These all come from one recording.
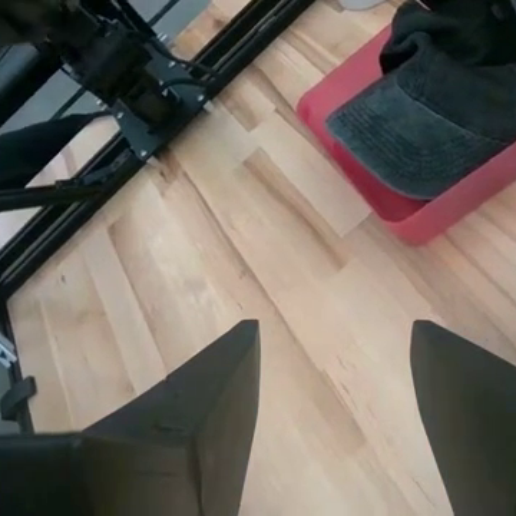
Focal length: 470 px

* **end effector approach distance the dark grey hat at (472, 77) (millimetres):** 299
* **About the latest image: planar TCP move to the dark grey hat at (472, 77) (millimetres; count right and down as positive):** (129, -63)
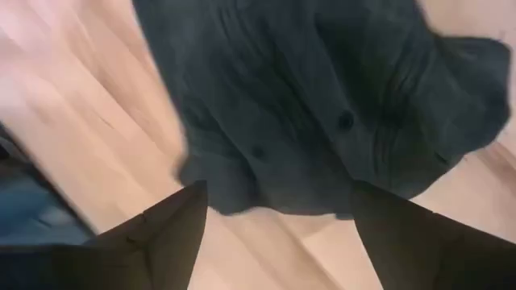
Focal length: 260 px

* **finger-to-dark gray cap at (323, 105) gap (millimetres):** 76
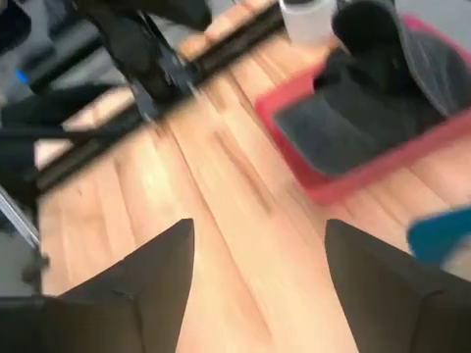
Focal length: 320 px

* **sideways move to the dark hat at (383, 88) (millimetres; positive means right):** 171
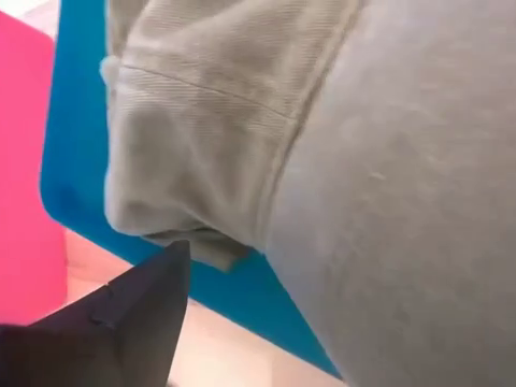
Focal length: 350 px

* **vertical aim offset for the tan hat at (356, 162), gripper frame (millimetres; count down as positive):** -33
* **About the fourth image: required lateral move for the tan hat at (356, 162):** right
